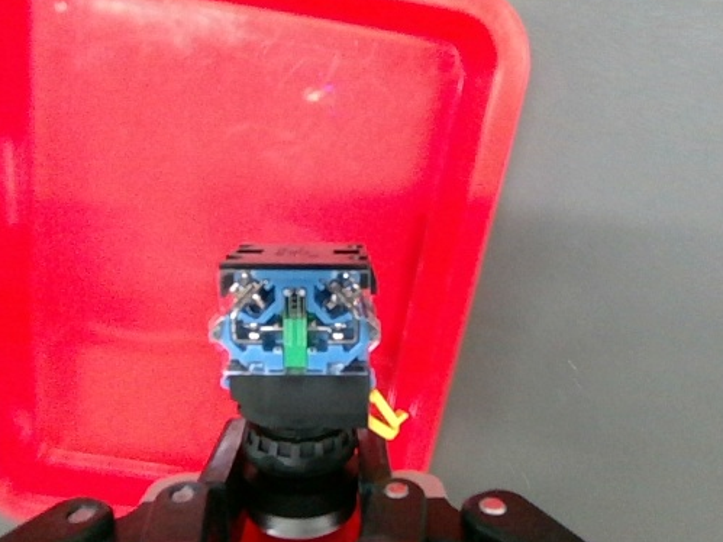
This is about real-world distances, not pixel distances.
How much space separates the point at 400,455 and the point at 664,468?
0.18 meters

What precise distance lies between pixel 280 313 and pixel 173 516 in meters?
0.05

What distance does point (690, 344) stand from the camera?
345 millimetres

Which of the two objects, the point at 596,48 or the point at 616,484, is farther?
the point at 616,484

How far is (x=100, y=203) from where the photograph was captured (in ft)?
0.97

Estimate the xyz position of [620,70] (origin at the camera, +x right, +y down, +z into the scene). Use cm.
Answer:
(13.2, -10.3, 28.8)

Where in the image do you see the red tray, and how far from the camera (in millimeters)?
[18, 199], 289 millimeters

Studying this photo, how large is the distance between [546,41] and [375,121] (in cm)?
9.4

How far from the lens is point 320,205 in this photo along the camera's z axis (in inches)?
11.93

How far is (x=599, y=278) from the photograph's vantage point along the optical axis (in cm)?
32.8

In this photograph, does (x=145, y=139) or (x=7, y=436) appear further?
(x=7, y=436)

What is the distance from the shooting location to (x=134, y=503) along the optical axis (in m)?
0.35

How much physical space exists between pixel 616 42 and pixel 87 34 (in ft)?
0.87

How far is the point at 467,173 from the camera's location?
283 millimetres

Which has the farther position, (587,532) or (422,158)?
(587,532)

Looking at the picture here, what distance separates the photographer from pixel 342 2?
0.850 ft

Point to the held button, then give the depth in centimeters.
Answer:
(294, 344), 12.3 centimeters

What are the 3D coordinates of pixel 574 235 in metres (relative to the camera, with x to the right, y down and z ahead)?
(0.119, -0.020, 0.318)

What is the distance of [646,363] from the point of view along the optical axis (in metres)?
0.35
